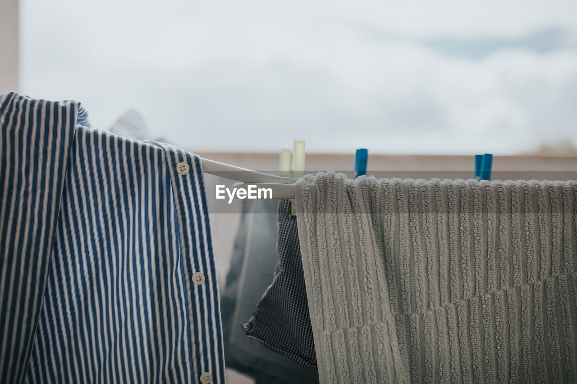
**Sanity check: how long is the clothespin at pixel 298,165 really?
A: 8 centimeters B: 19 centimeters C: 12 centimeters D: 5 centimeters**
A

